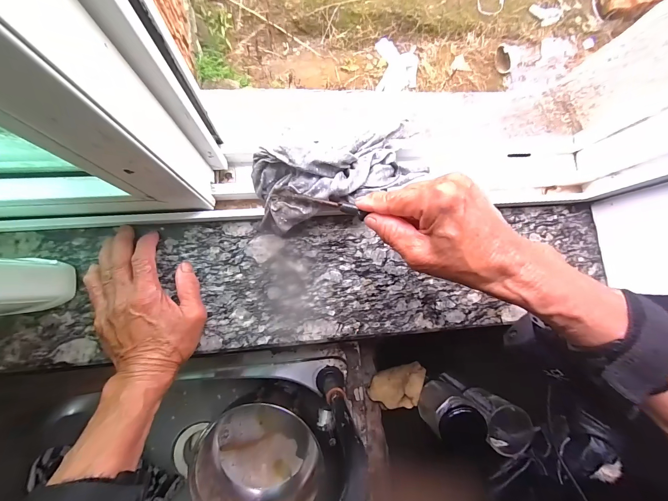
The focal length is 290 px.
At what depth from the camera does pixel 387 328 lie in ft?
1.064

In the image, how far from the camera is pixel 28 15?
101 millimetres

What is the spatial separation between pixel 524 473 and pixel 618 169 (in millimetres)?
442

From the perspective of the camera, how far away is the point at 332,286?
32.3cm

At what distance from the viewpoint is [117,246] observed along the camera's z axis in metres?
0.288

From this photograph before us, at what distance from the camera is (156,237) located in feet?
0.987

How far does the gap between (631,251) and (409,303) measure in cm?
26.1

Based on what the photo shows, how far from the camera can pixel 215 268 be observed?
0.313m

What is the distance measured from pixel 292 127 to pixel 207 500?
23.95 inches

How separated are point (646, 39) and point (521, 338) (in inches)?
14.41

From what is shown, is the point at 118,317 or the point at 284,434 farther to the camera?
the point at 284,434

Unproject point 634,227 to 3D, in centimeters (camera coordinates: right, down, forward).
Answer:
(33.7, -2.6, 32.6)

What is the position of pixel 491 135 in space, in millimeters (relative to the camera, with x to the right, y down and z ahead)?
(218, -159, 403)

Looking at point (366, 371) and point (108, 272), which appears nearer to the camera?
point (108, 272)

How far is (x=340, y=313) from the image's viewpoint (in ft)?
1.051

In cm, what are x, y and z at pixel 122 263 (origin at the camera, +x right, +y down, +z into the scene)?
(-20.3, 1.3, 27.9)

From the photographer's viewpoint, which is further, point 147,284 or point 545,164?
point 545,164

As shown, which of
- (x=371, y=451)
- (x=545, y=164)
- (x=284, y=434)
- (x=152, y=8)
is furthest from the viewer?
(x=284, y=434)

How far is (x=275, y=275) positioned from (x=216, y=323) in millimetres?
78

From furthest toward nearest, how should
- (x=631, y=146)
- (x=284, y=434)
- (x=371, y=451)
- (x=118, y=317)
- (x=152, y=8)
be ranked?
1. (x=284, y=434)
2. (x=371, y=451)
3. (x=631, y=146)
4. (x=118, y=317)
5. (x=152, y=8)

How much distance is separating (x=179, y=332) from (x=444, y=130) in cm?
40.1

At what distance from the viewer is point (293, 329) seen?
313 mm

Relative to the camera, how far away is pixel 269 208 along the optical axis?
11.69 inches
